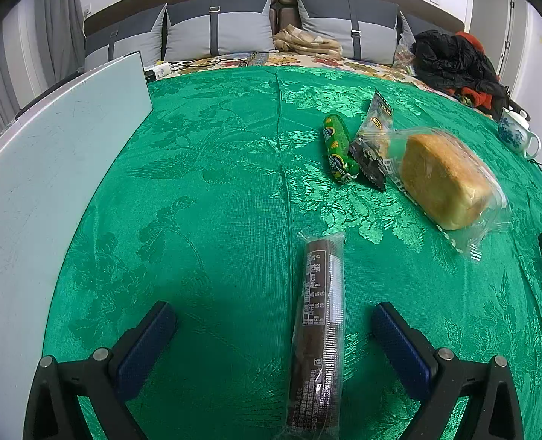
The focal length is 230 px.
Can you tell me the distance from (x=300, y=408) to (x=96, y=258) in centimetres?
16.4

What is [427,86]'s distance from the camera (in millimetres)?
810

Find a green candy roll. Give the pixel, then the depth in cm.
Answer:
[337,149], 17.6 cm

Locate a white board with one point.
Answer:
(43, 189)

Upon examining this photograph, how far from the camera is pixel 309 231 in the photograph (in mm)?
148

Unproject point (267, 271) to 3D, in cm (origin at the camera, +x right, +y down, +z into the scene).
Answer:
(-0.2, 2.9, 13.0)

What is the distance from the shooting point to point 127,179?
0.624 feet

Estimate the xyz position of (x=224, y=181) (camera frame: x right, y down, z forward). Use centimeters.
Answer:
(-3.6, -3.1, 18.0)

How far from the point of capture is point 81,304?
11.0 cm

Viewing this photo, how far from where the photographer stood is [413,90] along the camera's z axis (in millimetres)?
404

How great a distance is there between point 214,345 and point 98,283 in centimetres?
9.4

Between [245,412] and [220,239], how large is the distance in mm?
102

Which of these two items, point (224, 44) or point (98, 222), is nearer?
point (98, 222)

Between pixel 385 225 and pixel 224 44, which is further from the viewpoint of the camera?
pixel 224 44

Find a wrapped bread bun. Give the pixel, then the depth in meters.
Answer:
[443,176], 0.128 meters

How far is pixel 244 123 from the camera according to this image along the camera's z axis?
246 mm

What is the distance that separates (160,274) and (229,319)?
2.07 inches

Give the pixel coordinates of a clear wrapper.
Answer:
(317,328)

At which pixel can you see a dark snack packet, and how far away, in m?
(372, 140), 0.185 m

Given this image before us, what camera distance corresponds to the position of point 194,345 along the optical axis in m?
0.102

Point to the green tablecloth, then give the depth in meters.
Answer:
(212, 204), 0.164 meters

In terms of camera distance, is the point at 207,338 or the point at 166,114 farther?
the point at 166,114

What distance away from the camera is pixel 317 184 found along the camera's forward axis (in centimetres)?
17.7
